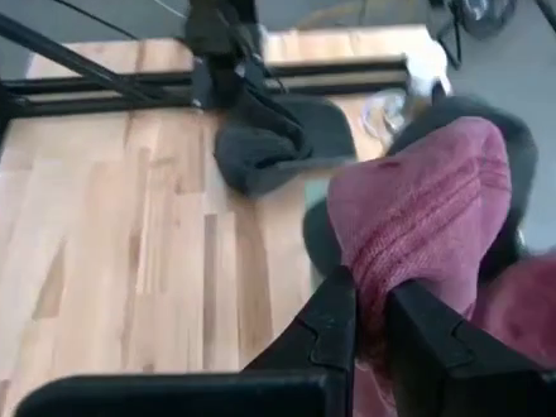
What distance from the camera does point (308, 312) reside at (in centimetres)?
7.7

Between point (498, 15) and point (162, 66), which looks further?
point (498, 15)

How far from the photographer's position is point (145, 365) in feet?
1.71

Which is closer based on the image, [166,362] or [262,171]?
[166,362]

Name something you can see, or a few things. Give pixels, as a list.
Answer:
- ribbed knit (426, 231)

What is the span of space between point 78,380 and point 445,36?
2496mm

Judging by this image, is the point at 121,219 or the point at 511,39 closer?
the point at 121,219

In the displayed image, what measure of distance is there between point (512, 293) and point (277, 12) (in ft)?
7.82

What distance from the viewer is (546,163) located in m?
1.67

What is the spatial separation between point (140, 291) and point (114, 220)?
0.409 ft

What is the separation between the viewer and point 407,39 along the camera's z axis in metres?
0.80

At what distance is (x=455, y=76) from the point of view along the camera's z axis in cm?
199.0

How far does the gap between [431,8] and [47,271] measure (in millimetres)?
2419

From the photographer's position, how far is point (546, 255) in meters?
0.23

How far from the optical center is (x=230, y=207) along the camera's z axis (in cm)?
63.3

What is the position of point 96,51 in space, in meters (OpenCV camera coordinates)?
(-0.343, -0.301, 0.836)

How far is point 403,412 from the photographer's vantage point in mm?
77

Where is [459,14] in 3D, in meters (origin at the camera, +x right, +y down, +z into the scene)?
(0.868, -0.933, 1.870)
